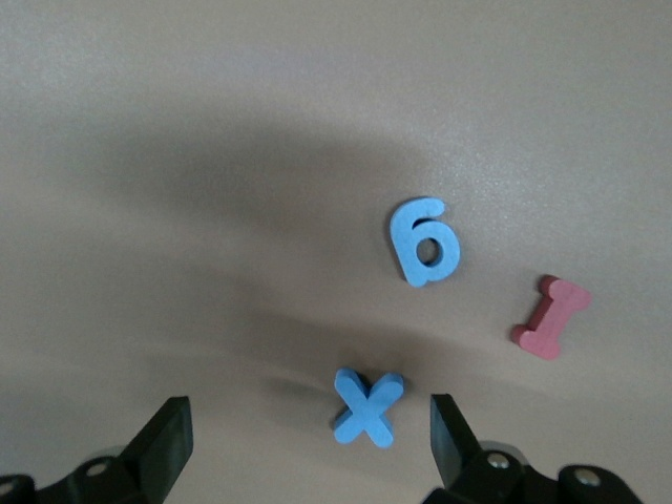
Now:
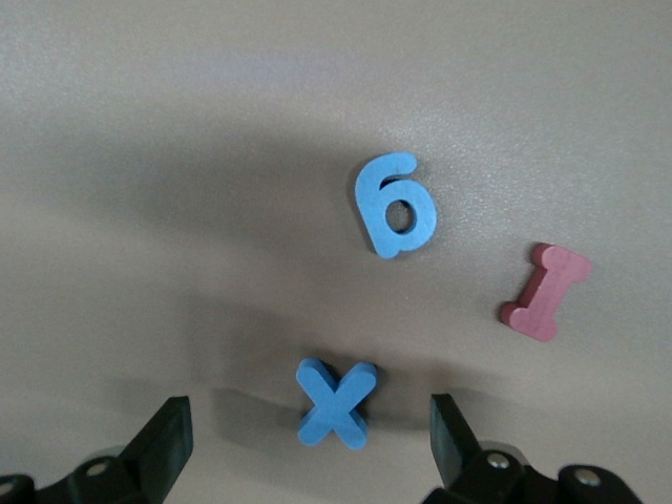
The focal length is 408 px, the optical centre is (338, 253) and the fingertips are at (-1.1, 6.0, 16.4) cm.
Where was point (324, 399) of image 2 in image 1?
[357, 404]
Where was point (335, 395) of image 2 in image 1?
[367, 401]
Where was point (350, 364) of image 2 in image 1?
[380, 374]
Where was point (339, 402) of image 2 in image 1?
[371, 407]
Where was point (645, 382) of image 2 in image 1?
[635, 395]
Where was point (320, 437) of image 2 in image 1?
[353, 436]
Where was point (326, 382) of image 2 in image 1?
[359, 389]
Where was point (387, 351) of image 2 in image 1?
[413, 364]
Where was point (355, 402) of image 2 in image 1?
[384, 408]
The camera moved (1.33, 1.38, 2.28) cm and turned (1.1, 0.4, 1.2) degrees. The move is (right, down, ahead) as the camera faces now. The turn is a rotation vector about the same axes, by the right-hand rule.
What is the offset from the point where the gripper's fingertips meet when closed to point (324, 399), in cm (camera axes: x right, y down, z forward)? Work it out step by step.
In image 1: (357, 404)
Lens distortion: small
Without the rotation = (357, 404) rotated by (-1.1, -0.4, -1.2) degrees = (358, 413)
Parallax in x = 358 - 324 = 34 px
Pixels from centre = 358 - 338 = 20 px
Depth = (focal length * move right - pixels from centre * move ahead) / parallax = (408 * 1.33 - 20 * 2.28) / 34 = (542.64 - 45.6) / 34 = 497.04 / 34 = 14.6 cm
Right of the camera = (x - centre x) * depth / focal length = (324 - 338) * 14.6 / 408 = -0.5 cm
Down from the camera = (y - centre y) * depth / focal length = (399 - 253) * 14.6 / 408 = 5.2 cm
From the fingertips = (right, down, depth) - fingertips = (-0.5, 5.2, 14.6) - (-1.1, 6.0, 16.4) = (0.6, -0.8, -1.8) cm
Would the fingertips close on that exact spot? yes
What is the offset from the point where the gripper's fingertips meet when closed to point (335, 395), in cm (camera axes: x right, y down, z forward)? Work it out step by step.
In image 1: (367, 401)
Lens distortion: small
Without the rotation = (367, 401) rotated by (-1.1, -0.4, -1.2) degrees = (368, 409)
Parallax in x = 368 - 335 = 33 px
Pixels from centre = 368 - 338 = 30 px
Depth = (focal length * move right - pixels from centre * move ahead) / parallax = (408 * 1.33 - 30 * 2.28) / 33 = (542.64 - 68.4) / 33 = 474.24 / 33 = 14.4 cm
Right of the camera = (x - centre x) * depth / focal length = (335 - 338) * 14.4 / 408 = -0.1 cm
Down from the camera = (y - centre y) * depth / focal length = (395 - 253) * 14.4 / 408 = 5.0 cm
From the fingertips = (right, down, depth) - fingertips = (-0.1, 5.0, 14.4) - (-1.1, 6.0, 16.4) = (1.0, -1.0, -2.0) cm
Would the fingertips close on that exact spot? maybe
